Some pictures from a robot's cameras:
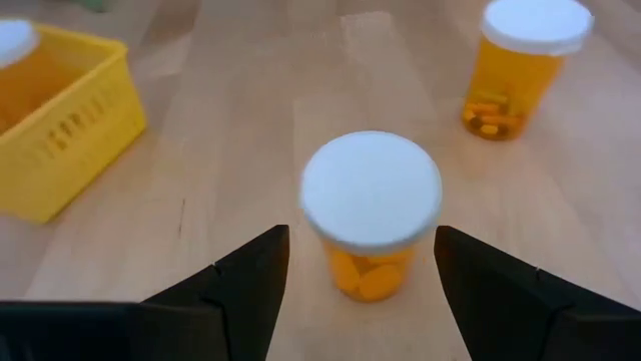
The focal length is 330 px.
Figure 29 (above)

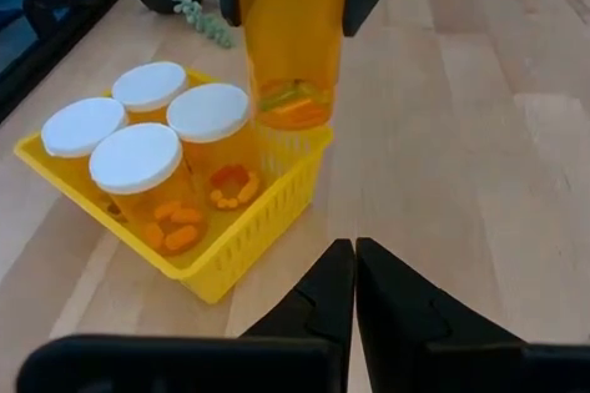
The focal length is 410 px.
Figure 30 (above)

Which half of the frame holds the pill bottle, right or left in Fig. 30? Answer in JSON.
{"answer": "left"}

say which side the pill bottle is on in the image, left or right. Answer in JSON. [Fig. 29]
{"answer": "right"}

